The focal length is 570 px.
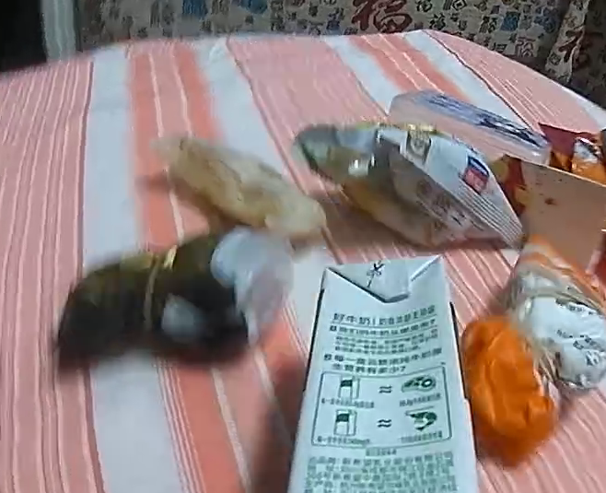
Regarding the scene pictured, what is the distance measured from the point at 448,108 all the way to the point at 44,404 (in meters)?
0.261

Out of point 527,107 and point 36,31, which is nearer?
point 527,107

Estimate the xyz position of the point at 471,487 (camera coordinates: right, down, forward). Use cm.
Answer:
(3.1, 4.4, 9.4)

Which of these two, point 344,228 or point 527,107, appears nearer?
point 344,228

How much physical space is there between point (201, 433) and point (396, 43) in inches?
16.63

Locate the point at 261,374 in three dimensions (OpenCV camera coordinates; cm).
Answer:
(-1.6, 4.7, 20.6)

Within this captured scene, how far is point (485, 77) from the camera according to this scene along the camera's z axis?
45.1 cm

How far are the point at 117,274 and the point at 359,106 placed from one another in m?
0.235

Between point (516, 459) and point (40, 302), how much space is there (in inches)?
8.12

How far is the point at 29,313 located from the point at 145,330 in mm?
67

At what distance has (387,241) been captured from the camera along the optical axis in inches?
10.68

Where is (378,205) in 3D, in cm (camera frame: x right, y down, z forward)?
(3.5, -2.0, 26.5)

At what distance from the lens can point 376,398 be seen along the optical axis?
11.9cm

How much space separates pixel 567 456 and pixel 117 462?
16.4 centimetres

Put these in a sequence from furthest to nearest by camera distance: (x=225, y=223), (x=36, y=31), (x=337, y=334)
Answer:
(x=36, y=31) > (x=225, y=223) > (x=337, y=334)

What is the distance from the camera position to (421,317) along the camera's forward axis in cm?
14.0

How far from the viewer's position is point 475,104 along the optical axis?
0.414 metres

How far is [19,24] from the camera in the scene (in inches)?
32.49

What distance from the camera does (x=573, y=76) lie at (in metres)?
1.088

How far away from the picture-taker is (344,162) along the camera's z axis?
25.8 cm

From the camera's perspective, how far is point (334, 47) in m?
0.476

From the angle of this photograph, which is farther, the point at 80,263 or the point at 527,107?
the point at 527,107

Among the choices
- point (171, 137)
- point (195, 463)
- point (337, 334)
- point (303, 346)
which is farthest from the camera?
point (171, 137)
